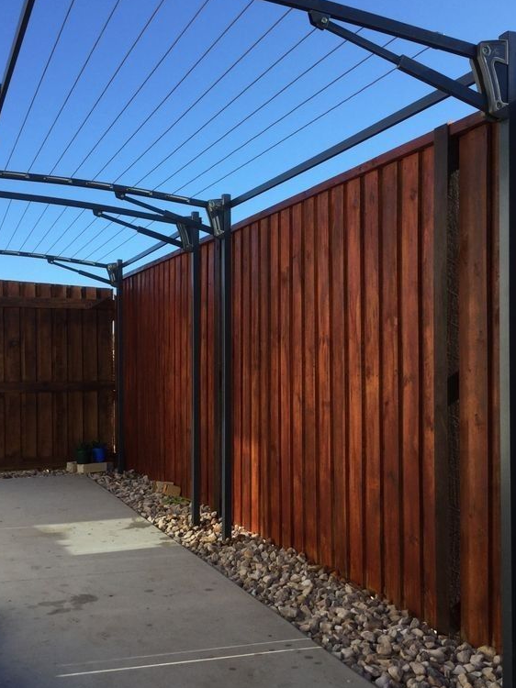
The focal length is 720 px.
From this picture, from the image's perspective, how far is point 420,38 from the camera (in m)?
2.80

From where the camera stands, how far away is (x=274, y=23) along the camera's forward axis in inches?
123

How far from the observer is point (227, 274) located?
5550 mm

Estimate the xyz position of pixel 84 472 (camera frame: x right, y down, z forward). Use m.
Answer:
(-2.24, 1.66, 9.15)

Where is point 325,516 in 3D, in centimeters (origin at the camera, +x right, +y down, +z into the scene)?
(41, 106, 437)

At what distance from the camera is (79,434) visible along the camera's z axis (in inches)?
373

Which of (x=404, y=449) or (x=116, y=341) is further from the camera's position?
(x=116, y=341)

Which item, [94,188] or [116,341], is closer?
[94,188]

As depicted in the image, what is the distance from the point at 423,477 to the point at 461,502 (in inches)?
10.9

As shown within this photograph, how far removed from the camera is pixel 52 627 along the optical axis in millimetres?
3370

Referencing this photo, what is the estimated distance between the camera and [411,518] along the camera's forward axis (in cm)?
355

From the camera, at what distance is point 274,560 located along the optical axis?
464 cm

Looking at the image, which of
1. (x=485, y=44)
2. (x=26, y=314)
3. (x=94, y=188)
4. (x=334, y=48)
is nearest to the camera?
(x=485, y=44)

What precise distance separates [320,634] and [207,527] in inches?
98.6

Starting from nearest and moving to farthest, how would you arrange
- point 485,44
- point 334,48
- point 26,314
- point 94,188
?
point 485,44
point 334,48
point 94,188
point 26,314

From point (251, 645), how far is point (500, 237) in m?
2.02

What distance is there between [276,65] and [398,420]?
72.8 inches

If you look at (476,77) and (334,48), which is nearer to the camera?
(476,77)

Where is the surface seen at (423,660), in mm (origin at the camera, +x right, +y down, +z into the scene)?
(693, 1324, 2980)

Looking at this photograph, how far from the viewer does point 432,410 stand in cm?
339

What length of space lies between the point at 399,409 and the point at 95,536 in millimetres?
2868

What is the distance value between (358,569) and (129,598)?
4.19 ft

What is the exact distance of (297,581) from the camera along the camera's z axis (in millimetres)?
4159
